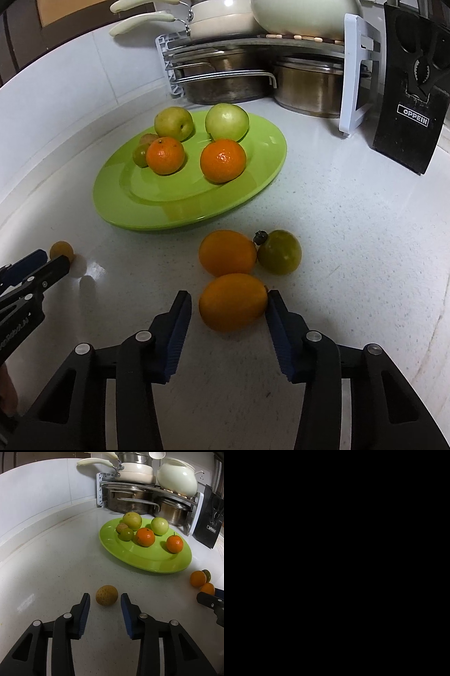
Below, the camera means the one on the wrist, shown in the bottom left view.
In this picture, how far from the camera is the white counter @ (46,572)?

Approx. 16.4 cm

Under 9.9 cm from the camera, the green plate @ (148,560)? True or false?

False

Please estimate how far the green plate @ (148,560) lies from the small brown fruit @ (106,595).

Approx. 10.0 cm

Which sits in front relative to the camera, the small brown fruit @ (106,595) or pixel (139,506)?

The small brown fruit @ (106,595)

